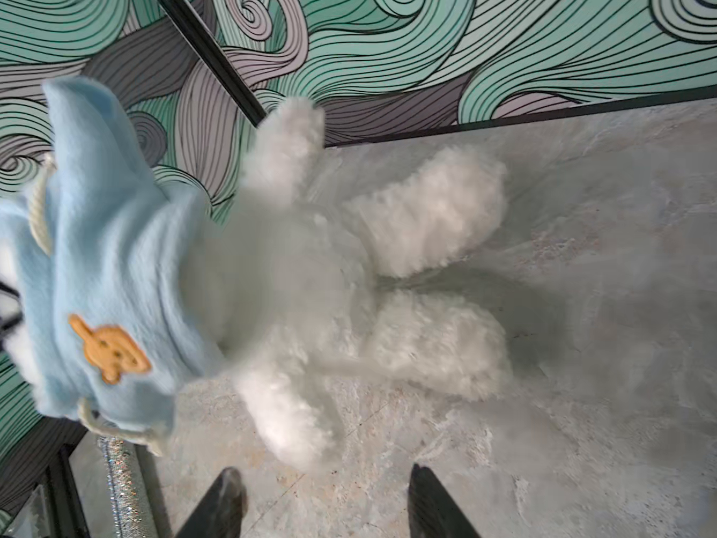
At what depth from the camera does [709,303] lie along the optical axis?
28.4 cm

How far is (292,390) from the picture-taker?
183mm

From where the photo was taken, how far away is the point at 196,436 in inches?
18.15

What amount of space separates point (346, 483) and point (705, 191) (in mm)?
385

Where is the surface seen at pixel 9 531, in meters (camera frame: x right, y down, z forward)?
(-0.594, 0.418, 0.546)

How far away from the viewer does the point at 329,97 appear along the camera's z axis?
0.69 m

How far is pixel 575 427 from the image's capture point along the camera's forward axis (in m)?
0.28

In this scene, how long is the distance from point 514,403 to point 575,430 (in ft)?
0.14

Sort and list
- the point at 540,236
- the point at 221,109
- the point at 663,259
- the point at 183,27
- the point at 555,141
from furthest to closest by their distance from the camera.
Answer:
1. the point at 221,109
2. the point at 183,27
3. the point at 555,141
4. the point at 540,236
5. the point at 663,259

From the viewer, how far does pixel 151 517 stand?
0.40 m

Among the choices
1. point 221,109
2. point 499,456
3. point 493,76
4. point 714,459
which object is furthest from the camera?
point 221,109

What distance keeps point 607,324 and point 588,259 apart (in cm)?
6.3

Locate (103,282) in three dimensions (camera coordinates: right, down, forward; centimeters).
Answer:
(-10.6, 0.5, 14.1)

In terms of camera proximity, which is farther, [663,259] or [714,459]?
[663,259]

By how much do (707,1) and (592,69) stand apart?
0.318 ft

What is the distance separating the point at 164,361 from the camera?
0.484 feet

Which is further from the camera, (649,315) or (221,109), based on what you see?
(221,109)

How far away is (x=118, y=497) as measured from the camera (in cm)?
40.9

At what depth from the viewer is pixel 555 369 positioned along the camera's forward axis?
1.002ft

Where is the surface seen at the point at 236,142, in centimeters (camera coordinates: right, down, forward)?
(-27.9, -26.9, 80.9)

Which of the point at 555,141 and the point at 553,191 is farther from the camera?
the point at 555,141

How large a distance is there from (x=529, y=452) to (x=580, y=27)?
0.42 meters

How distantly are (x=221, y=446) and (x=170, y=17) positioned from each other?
2.396ft
